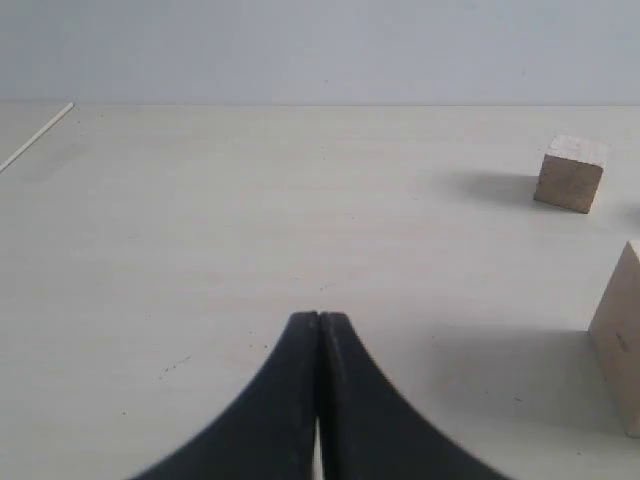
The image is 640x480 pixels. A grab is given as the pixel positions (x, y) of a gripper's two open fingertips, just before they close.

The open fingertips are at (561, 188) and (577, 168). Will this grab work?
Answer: No

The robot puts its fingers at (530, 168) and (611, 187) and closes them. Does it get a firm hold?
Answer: Yes

